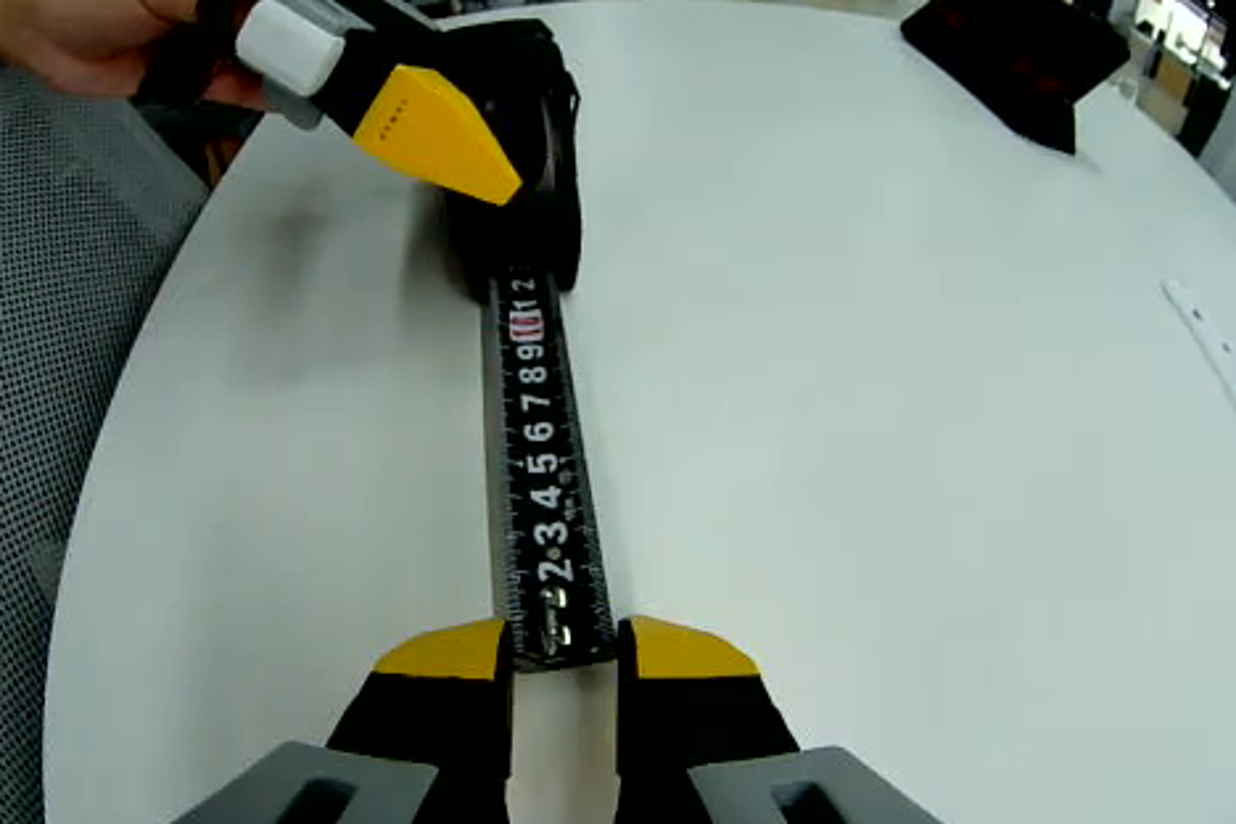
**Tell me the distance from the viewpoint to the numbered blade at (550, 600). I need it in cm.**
about 11.2 cm

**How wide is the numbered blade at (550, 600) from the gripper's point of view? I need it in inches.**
about 1.0 in

